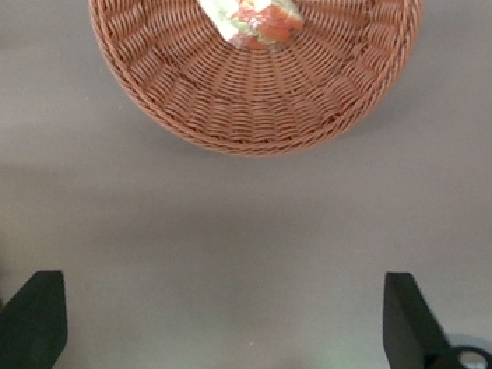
basket in frame: True.
